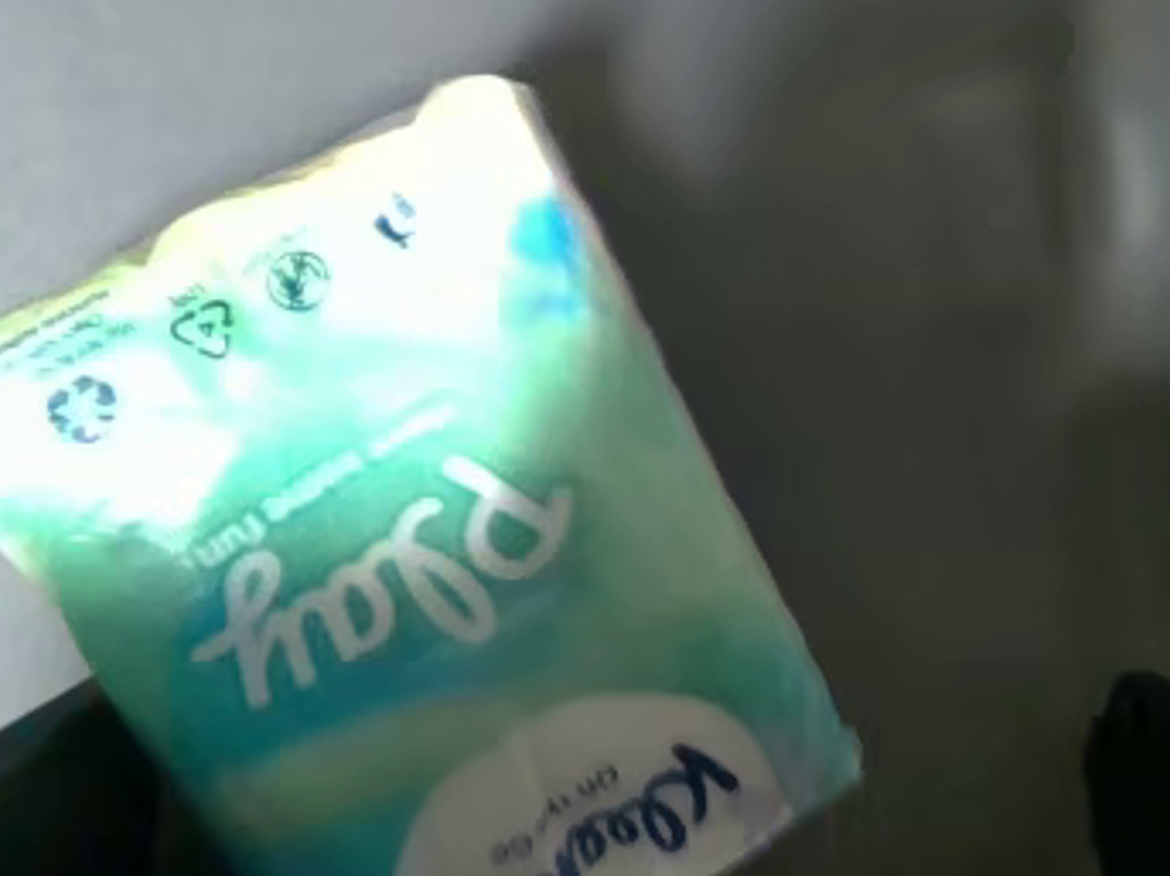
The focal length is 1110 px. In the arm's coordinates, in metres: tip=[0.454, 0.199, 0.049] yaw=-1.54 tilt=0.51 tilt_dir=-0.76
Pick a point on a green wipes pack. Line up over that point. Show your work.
Green wipes pack: pixel (322, 448)
Spot straight below the gripper: (605, 742)
Error right in the image ≈ -0.023 m
Error up in the image ≈ 0.028 m
Image right, in the arm's axes = (cos(yaw), sin(yaw)) = (cos(-1.54), sin(-1.54)) = (0.031, -1.000)
Image up, in the arm's axes = (-sin(yaw), cos(yaw)) = (1.000, 0.031)
Move = error right × image right + error up × image up = -0.023 × (0.031, -1.000) + 0.028 × (1.000, 0.031) = (0.027, 0.024) m
Goal = tip + move = (0.454, 0.199) + (0.027, 0.024) = (0.481, 0.223) m
Distance to move = √(0.027² + 0.024²) = 0.036 m
Already lined up (within 0.02 m)? 0.036 ≥ 0.02, so no
